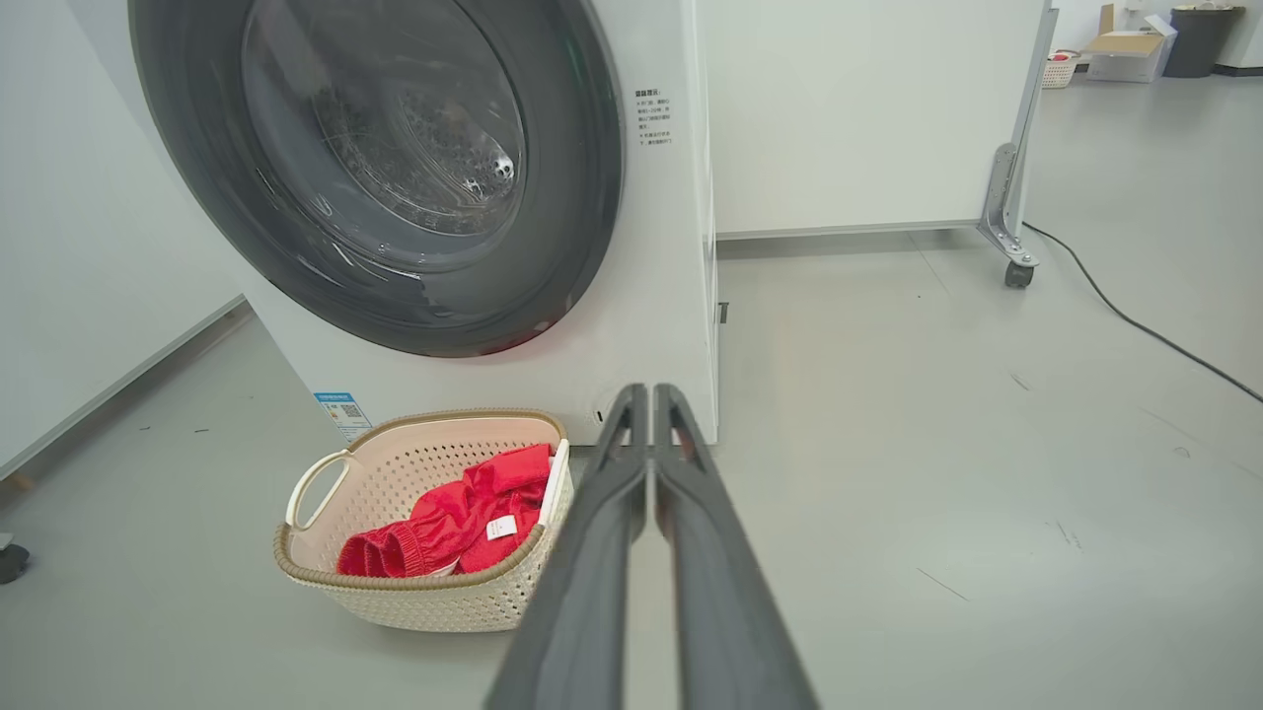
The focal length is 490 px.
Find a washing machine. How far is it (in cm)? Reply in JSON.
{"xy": [440, 161], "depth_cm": 48.5}
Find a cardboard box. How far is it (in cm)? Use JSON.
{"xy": [1129, 55], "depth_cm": 199.3}
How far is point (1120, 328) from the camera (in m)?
0.730
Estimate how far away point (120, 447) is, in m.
0.856
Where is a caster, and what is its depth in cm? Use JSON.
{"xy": [1019, 274], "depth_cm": 85.0}
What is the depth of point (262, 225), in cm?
49.3
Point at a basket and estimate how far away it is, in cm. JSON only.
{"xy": [414, 455], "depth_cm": 59.6}
